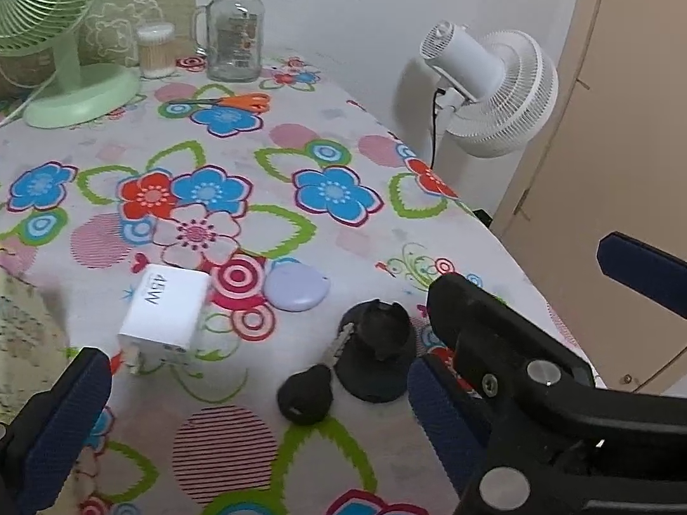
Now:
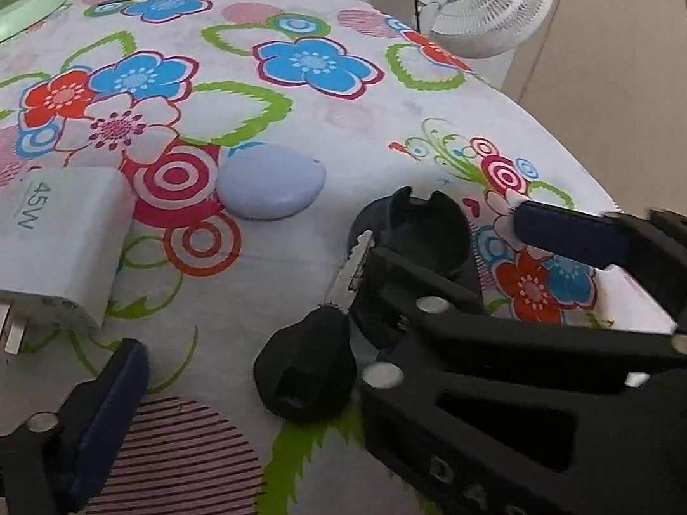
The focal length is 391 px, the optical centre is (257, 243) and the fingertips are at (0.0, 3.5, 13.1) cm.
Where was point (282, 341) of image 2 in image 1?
[294, 380]
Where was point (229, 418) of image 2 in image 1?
[261, 419]
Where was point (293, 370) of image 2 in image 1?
[298, 397]
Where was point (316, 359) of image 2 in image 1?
[312, 391]
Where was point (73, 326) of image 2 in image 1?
[175, 362]
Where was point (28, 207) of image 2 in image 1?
[151, 290]
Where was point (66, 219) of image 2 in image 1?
[179, 302]
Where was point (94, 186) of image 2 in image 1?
[196, 283]
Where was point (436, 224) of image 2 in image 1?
[392, 320]
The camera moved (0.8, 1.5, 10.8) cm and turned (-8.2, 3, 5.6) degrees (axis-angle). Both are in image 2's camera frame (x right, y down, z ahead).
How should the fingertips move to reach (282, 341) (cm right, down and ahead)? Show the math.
In image 1: (294, 380)
Lens distortion: too large to triangulate
Estimated depth ≈ 12.1 cm
Right of the camera = (x − centre x) × depth ÷ focal length = (282 − 257) × 12.1 ÷ 391 = 0.8 cm
Down from the camera = (y − centre y) × depth ÷ focal length = (341 − 243) × 12.1 ÷ 391 = 3.0 cm
Offset = (right, down, depth) − fingertips = (0.8, 3.0, 12.1) − (0.0, 3.5, 13.1) = (0.8, -0.5, -1.0) cm
Between the fingers? yes
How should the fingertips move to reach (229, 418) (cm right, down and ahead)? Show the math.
In image 1: (261, 419)
Lens distortion: too large to triangulate
Estimated depth ≈ 11.1 cm
Right of the camera ≈ -0.9 cm
Down from the camera ≈ 5.4 cm
Offset = (right, down, depth) − fingertips = (-0.9, 5.4, 11.1) − (0.0, 3.5, 13.1) = (-0.9, 1.9, -2.0) cm
Between the fingers? maybe
